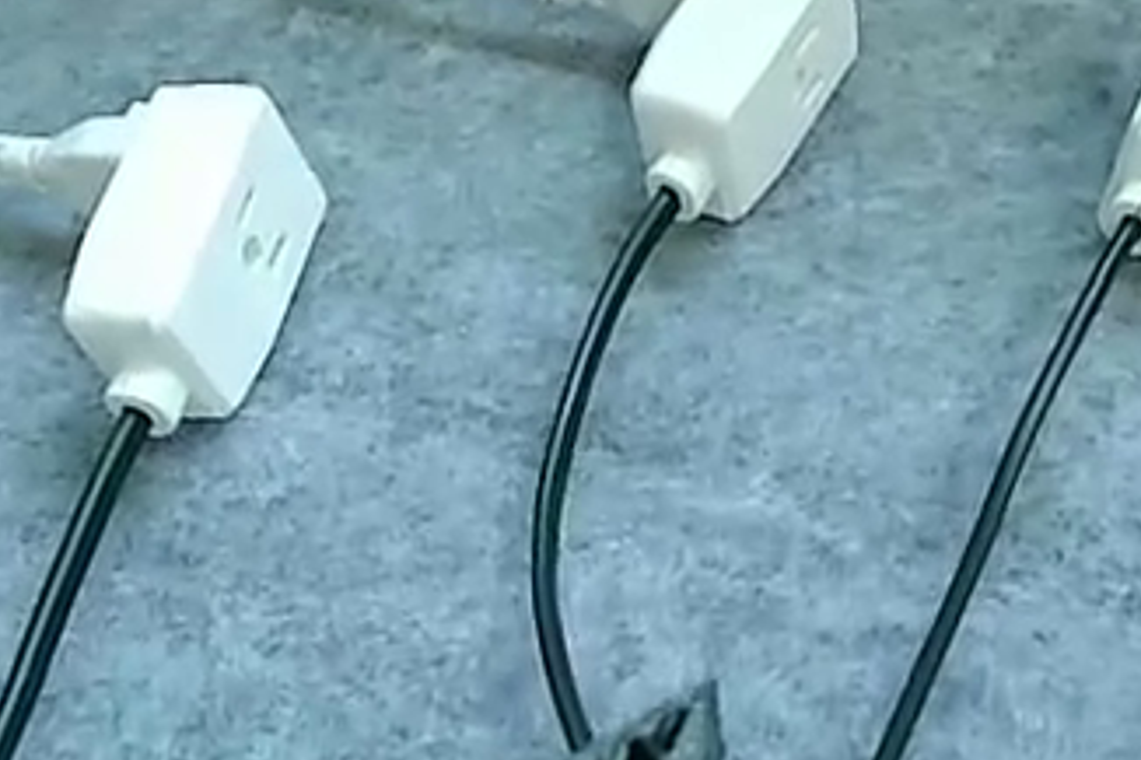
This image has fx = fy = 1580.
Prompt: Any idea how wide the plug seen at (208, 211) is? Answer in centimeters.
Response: approx. 3.3cm

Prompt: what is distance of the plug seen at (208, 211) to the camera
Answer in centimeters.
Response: approx. 24.0cm

